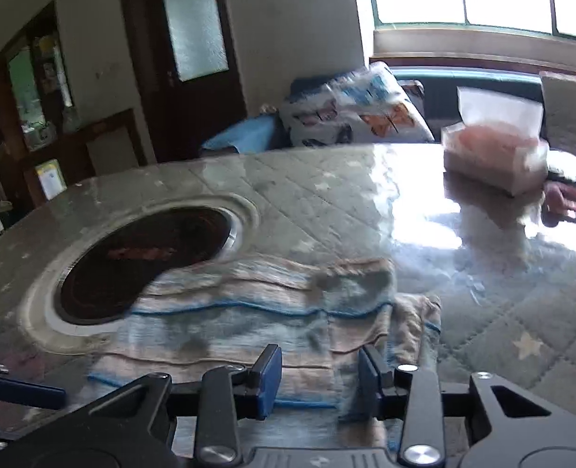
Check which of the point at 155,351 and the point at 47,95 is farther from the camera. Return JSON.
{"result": "point at 47,95"}
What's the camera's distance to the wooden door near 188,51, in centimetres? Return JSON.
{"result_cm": 245.6}
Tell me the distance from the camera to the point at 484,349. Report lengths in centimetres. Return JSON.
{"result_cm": 18.0}
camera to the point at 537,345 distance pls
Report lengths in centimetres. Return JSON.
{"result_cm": 16.9}
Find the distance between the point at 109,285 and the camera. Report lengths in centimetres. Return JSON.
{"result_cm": 34.4}
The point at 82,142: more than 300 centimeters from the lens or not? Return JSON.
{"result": false}
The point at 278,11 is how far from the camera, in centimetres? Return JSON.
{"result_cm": 178.0}
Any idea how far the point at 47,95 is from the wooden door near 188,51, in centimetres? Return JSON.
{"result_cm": 168.7}
